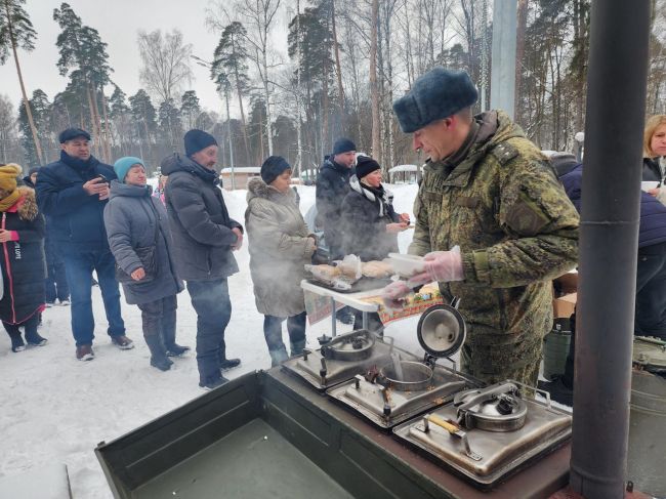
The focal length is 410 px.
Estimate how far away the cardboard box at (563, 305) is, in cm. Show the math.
Endpoints: (567, 294), (567, 318)
True size ≈ 23.5 cm
Apparent size = 318 - 294 = 24 px
Depth = focal length · true size / apparent size = 410 · 23.5 / 24 = 401.5 cm
